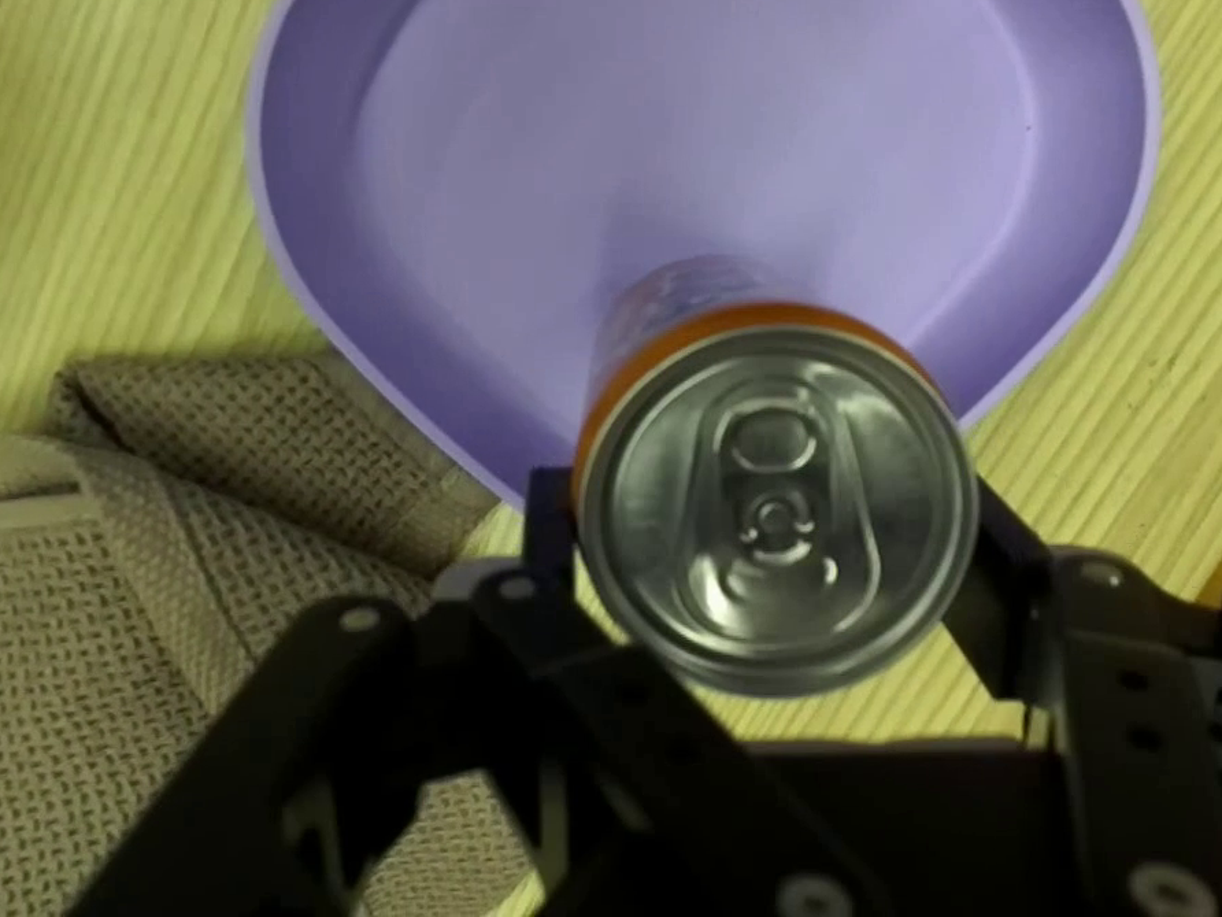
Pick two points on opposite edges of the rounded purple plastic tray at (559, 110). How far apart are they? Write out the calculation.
Real size ≈ 20.5 cm
Edges: (262, 216), (1139, 216)
Size in the image = 1139 - 262 = 877 px
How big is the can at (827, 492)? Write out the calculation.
Real size ≈ 5.7 cm
Edges: (577, 445), (976, 520)
Size in the image = √((976 - 577)² + (520 - 445)²) = 406 px
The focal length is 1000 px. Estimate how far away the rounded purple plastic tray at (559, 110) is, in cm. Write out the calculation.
Distance = focal length · real size / size in the image = 1000 · 20.5 / 877 = 23.4 cm
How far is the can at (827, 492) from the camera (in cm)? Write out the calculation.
Distance = focal length · real size / size in the image = 1000 · 5.7 / 406 = 14.0 cm
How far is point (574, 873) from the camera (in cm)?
8.6
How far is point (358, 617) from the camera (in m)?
0.116
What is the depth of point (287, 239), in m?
0.230
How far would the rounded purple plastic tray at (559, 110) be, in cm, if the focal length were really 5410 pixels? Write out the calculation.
Distance = focal length · real size / size in the image = 5410 · 20.5 / 877 = 126.5 cm
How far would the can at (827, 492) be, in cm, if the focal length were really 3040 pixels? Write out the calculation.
Distance = focal length · real size / size in the image = 3040 · 5.7 / 406 = 42.7 cm
